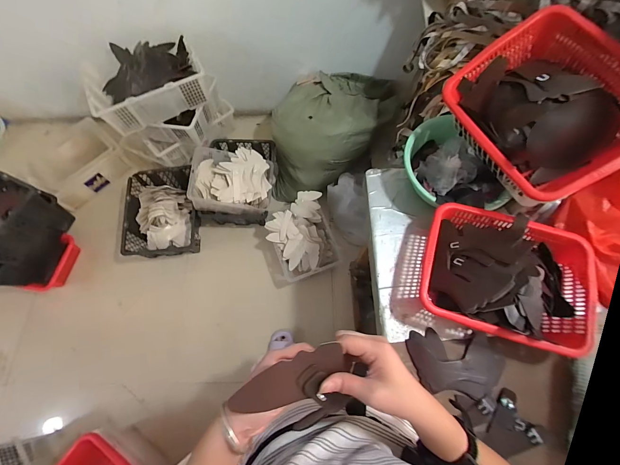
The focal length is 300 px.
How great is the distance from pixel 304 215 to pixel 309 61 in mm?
923

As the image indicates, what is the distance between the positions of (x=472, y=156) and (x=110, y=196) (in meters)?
1.875

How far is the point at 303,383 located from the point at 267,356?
0.058 m

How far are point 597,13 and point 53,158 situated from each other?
247.3cm

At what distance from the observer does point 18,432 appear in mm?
1403

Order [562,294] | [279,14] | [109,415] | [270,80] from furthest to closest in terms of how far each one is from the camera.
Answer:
[270,80] → [279,14] → [109,415] → [562,294]

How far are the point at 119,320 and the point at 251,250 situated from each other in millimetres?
737

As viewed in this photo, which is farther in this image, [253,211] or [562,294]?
[253,211]

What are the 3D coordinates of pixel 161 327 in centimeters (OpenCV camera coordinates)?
(-77.0, 49.1, 152.8)

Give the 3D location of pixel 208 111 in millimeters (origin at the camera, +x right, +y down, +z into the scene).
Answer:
(-514, -612, 1501)

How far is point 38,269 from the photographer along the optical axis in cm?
152.7

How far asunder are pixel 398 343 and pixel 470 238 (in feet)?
1.142

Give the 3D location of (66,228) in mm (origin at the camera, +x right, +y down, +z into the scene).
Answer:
(-1318, -22, 1601)

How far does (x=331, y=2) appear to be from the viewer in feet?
4.910

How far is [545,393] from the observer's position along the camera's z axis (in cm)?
69.8

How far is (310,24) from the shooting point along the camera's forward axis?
1.594m

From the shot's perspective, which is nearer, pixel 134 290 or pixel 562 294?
pixel 562 294

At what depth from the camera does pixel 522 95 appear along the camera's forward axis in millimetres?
672

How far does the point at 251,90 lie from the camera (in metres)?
1.873

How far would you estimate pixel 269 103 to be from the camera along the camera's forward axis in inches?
75.12

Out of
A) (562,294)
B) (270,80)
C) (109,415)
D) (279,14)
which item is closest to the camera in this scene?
(562,294)

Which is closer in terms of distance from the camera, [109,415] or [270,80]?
[109,415]

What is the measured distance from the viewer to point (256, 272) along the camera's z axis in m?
1.585
